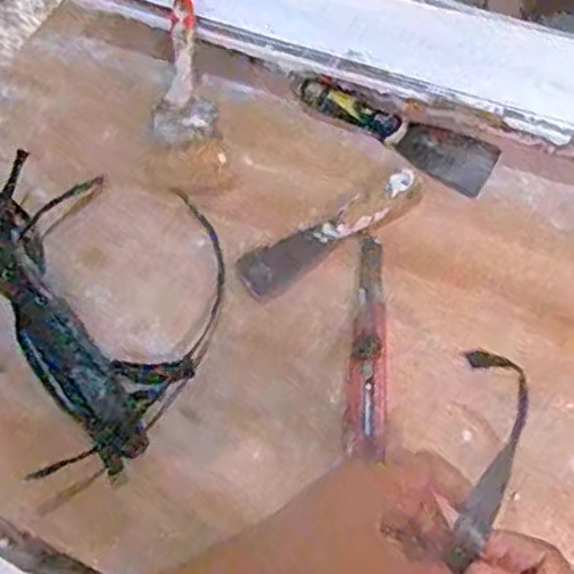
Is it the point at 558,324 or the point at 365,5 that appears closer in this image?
the point at 558,324

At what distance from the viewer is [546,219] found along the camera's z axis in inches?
24.51

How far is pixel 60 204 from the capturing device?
66.1 cm

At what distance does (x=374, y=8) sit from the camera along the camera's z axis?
67.5cm

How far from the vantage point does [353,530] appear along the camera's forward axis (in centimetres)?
39.2

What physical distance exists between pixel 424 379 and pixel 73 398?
0.27 metres

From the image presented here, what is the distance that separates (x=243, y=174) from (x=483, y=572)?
1.314 ft

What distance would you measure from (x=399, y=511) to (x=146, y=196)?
384mm

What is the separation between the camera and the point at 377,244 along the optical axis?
2.035ft

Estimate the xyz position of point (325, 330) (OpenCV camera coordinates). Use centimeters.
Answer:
(3.2, 3.4, 59.8)

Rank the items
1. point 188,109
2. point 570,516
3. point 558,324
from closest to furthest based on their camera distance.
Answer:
point 570,516, point 558,324, point 188,109

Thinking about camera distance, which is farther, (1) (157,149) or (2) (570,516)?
(1) (157,149)

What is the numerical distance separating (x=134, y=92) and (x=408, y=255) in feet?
0.99

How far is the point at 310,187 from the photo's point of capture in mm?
653

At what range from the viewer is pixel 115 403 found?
576 millimetres

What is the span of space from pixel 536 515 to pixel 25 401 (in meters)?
0.39

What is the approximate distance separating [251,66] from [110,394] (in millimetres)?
325

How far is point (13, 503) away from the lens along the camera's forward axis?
557mm

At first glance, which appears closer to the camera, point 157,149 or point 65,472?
point 65,472

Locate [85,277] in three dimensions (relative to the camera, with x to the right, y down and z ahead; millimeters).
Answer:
(-167, -9, 633)

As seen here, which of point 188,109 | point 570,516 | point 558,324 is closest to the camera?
point 570,516

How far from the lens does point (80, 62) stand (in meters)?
0.72

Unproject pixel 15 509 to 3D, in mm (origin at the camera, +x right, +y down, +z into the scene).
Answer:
(-193, 158, 556)
